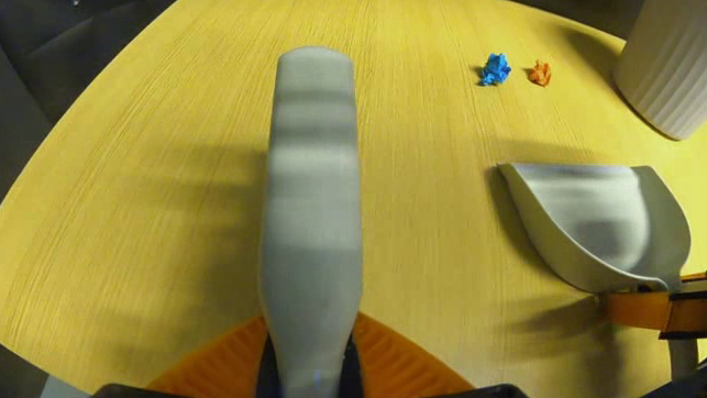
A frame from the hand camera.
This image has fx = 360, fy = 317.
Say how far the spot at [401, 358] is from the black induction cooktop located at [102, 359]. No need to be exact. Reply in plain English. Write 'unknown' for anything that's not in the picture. unknown
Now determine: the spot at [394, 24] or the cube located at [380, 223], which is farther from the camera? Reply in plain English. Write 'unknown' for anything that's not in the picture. unknown
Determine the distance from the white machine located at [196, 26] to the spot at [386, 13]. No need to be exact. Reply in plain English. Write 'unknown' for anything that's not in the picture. unknown
